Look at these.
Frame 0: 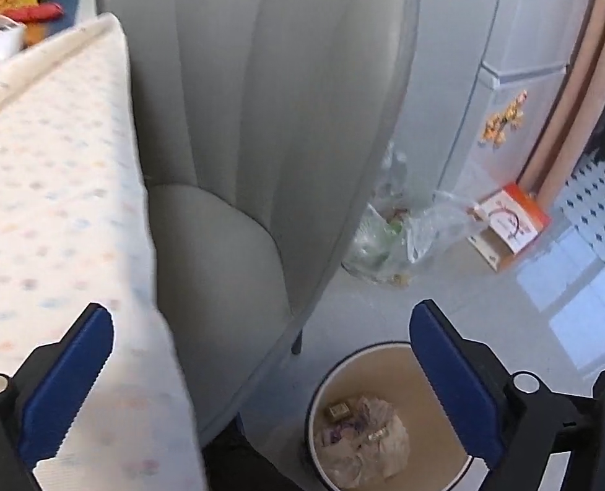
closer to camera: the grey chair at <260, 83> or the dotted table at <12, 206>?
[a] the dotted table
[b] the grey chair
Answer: a
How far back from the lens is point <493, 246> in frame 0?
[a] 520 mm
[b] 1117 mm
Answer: b
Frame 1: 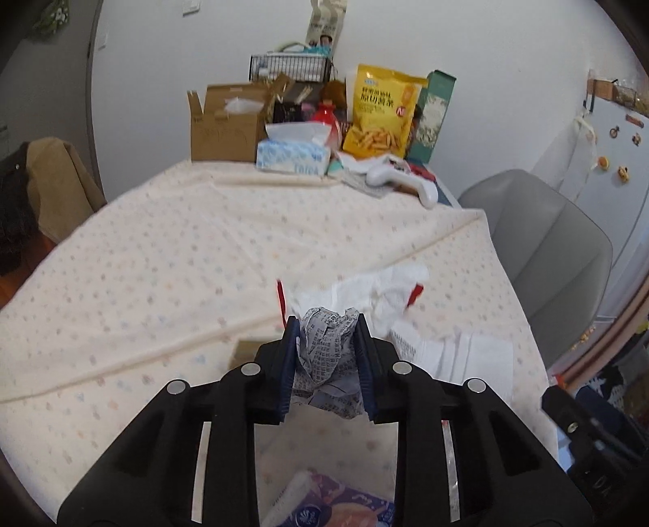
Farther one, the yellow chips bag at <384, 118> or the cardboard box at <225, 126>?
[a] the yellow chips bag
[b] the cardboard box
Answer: a
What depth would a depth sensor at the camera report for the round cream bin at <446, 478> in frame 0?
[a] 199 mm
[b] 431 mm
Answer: b
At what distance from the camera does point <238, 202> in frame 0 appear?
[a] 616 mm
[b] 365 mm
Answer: a
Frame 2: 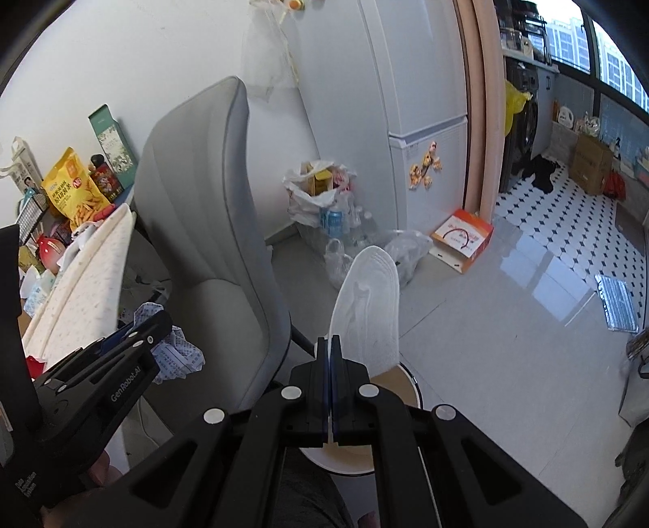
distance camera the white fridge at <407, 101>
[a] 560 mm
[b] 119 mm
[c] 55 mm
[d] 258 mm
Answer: a
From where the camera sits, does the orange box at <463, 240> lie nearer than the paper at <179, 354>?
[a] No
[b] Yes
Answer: a
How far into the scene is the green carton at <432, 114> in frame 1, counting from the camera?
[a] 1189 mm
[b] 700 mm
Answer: b
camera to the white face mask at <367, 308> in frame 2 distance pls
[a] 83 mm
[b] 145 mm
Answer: b
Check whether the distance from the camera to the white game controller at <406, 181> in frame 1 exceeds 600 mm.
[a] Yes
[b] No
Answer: b
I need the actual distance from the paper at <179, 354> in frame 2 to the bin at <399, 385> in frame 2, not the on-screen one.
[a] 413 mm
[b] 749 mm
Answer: a
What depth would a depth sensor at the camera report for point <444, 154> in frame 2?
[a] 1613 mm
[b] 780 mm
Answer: b
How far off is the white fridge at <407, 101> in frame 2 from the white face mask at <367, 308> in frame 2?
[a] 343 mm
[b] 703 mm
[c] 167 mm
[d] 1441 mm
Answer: b
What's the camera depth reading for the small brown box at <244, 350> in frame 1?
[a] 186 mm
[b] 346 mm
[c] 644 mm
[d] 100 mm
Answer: a
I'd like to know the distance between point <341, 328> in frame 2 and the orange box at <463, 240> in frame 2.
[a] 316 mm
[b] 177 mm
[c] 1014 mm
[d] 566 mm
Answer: c
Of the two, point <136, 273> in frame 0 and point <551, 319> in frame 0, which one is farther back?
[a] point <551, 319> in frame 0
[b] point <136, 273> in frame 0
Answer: a
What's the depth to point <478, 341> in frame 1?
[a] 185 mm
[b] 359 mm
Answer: a
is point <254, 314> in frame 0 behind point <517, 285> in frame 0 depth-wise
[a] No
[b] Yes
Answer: a
